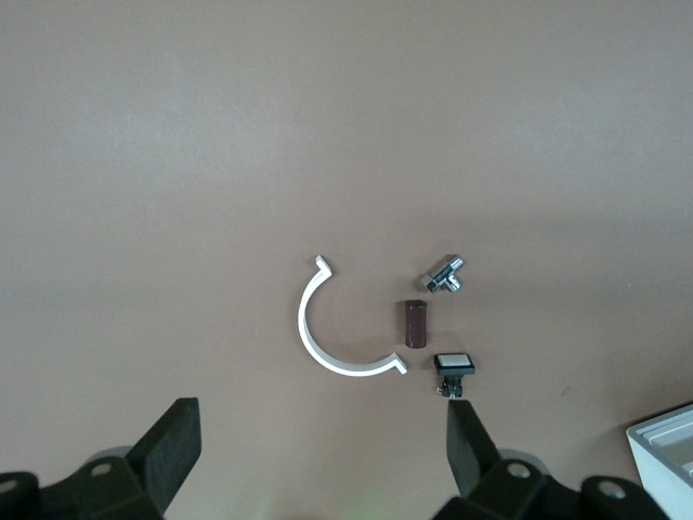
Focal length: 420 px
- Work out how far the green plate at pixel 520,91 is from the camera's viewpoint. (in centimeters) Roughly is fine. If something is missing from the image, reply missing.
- missing
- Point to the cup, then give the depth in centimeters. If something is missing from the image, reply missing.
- missing
- From the camera's point of view, is the spot at pixel 534,68 more than 20 cm away? Reply YES or NO.
- YES
